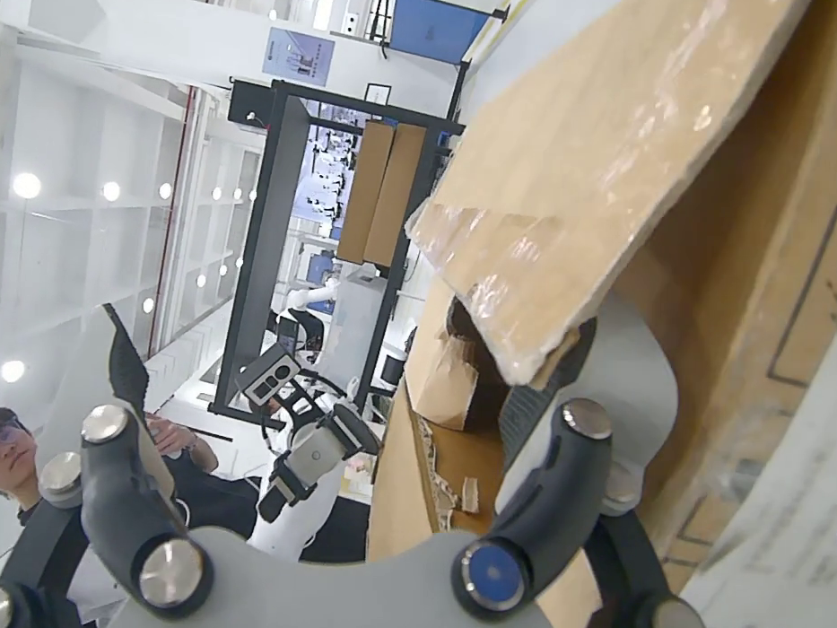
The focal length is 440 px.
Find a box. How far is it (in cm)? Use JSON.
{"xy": [376, 143], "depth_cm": 91.3}
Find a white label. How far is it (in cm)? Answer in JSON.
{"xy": [806, 577], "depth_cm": 8.6}
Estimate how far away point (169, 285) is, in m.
5.37
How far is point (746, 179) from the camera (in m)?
0.08
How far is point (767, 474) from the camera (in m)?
0.08
